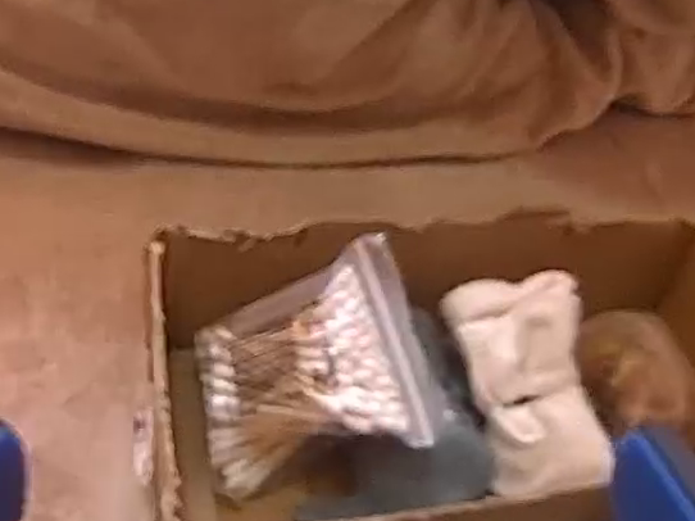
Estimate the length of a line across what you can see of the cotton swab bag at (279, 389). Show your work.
Actual size ≈ 8.0 cm
Edge pixels: (207, 419), (415, 334)
Size in the image = √((415 − 207)² + (419 − 334)²) = 225 px
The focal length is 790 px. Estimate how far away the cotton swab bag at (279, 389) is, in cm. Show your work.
Distance from the camera = focal length × actual size / size in the image = 790 × 8.0 / 225 = 28.1 cm
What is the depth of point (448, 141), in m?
0.461
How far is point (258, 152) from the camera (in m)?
0.435
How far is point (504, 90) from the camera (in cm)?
46.9
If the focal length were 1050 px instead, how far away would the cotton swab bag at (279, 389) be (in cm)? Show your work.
Distance from the camera = focal length × actual size / size in the image = 1050 × 8.0 / 225 = 37.3 cm
